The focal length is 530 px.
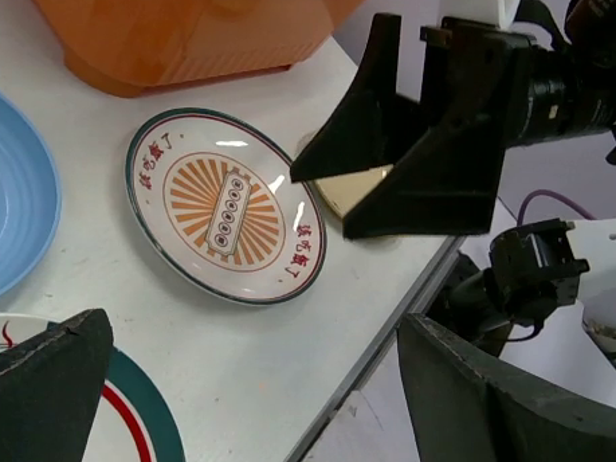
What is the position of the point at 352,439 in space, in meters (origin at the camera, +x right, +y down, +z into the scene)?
(0.037, 0.174, 0.433)

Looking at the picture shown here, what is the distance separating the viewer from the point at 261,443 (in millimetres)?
382

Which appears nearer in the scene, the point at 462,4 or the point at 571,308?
the point at 462,4

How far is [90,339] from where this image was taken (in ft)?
0.432

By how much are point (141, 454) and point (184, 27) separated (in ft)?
1.023

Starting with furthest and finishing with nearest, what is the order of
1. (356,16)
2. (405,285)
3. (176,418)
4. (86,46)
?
(356,16) → (405,285) → (86,46) → (176,418)

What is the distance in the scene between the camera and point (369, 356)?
500mm

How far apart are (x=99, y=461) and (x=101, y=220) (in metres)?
0.175

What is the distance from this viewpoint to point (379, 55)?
1.108 feet

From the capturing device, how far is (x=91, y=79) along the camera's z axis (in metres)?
0.448

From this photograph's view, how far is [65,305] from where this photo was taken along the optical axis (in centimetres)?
34.3

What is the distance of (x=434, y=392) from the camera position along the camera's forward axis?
0.116m

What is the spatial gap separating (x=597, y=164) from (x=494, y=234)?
0.540ft

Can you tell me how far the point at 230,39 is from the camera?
473 mm

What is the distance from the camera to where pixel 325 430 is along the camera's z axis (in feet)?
1.385

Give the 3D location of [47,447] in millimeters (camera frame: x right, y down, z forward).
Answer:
(-55, 46, 105)

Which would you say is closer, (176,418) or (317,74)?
(176,418)

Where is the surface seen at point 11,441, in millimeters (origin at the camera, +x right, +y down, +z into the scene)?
(-54, 39, 90)

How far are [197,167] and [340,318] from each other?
0.194 m

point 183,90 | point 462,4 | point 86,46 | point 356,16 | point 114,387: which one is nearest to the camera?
point 462,4

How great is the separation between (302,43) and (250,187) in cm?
19.2

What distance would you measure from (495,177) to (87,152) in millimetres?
307

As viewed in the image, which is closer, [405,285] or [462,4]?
[462,4]
